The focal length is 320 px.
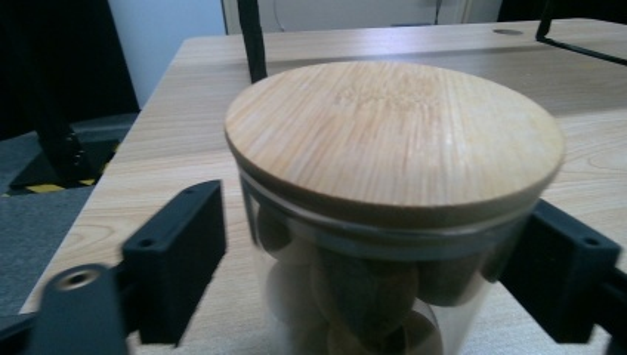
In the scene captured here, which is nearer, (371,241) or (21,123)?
(371,241)

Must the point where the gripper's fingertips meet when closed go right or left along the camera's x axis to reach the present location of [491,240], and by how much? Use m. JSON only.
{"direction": "right", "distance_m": 0.025}

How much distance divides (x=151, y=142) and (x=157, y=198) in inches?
3.41

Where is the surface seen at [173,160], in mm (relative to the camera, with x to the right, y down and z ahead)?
(-108, -13, 246)

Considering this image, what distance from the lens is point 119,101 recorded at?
140.0 cm

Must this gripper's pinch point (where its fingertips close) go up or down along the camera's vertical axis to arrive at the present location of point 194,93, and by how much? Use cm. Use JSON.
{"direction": "up", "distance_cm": 10.4}

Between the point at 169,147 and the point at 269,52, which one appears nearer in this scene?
the point at 169,147

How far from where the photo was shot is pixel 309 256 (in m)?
0.071

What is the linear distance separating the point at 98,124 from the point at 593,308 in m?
1.928

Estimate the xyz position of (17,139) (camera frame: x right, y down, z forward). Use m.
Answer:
(-1.427, -0.183, 1.532)

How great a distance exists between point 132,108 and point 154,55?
307 mm

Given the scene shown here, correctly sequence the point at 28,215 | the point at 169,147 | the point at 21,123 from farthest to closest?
the point at 21,123
the point at 28,215
the point at 169,147

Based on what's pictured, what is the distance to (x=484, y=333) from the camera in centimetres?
12.9

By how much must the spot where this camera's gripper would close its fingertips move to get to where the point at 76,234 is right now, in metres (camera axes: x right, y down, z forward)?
(-0.142, 0.024, 0.063)

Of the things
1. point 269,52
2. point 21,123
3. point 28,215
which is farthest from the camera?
point 21,123

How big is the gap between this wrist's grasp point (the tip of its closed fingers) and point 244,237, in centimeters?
8.3

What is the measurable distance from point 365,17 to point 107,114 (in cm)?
132.7

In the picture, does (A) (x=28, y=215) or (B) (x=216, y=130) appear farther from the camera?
(A) (x=28, y=215)

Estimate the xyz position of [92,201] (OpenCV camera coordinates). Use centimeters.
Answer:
(-14.0, 1.5, 20.1)

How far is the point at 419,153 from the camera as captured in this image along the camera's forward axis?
7.0 centimetres

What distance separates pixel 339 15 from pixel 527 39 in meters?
1.191

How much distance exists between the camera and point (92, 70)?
1.313 m

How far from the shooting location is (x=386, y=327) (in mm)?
77

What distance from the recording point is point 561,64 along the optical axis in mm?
458

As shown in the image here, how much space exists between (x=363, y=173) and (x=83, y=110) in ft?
5.558

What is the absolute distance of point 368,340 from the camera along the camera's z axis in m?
0.081

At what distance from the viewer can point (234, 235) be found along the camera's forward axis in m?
0.178
